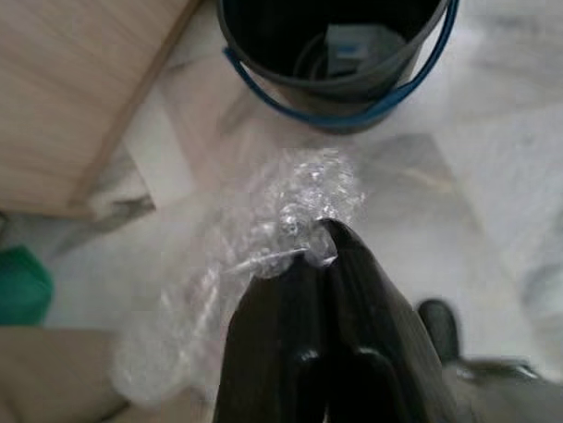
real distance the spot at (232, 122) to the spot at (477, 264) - 0.52 meters.
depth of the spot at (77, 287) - 0.83 meters.
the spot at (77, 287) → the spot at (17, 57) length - 0.50 meters.
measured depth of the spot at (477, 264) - 0.61 meters.
